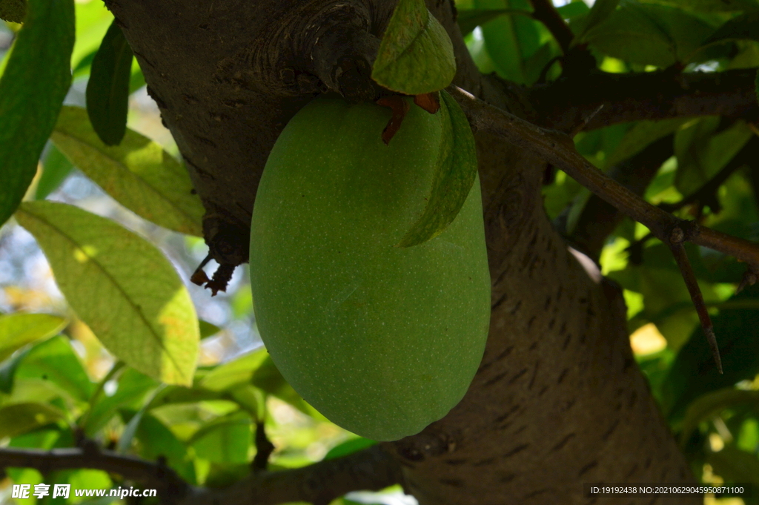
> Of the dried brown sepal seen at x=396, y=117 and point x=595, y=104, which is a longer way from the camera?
Looking at the dried brown sepal seen at x=396, y=117 and point x=595, y=104, the one further back is point x=595, y=104.
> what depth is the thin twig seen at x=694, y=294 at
From the lens, the thin twig seen at x=694, y=294 is about 321 millimeters away.
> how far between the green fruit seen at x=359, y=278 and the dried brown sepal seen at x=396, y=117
The estimated distance from the dried brown sepal seen at x=396, y=117 to the green fruit seen at x=359, y=278 is 57 millimeters.
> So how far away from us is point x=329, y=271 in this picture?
From the look of it, point x=329, y=271 is 308 millimeters from the camera.
